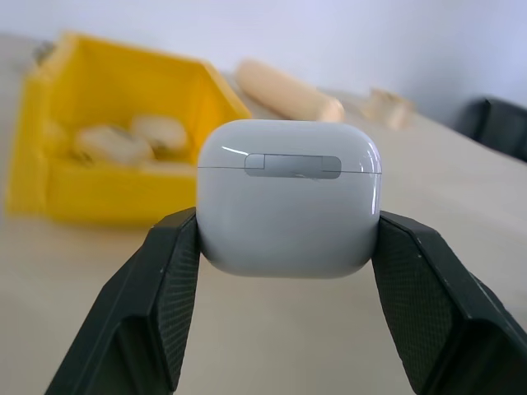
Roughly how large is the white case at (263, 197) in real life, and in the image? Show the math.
Actual size ≈ 4.9 cm
Edge pixels: (198, 196), (379, 201)
Size in pixels = √((379 − 198)² + (201 − 196)²) = 181 px
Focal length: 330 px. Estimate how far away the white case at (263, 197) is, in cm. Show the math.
Distance from the camera = focal length × actual size / size in pixels = 330 × 4.9 / 181 = 8.9 cm
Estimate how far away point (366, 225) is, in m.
0.087
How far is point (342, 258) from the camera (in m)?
0.088
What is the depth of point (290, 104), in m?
0.495
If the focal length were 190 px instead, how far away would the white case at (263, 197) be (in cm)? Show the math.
Distance from the camera = focal length × actual size / size in pixels = 190 × 4.9 / 181 = 5.1 cm
